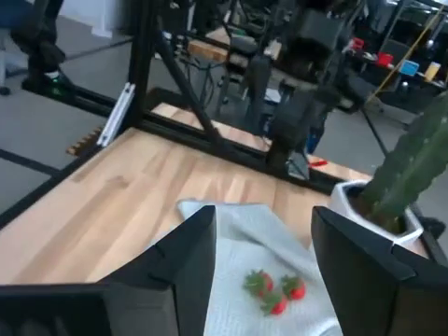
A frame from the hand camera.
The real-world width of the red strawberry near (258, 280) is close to 4 centimeters.
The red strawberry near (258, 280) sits 44 centimeters from the camera.
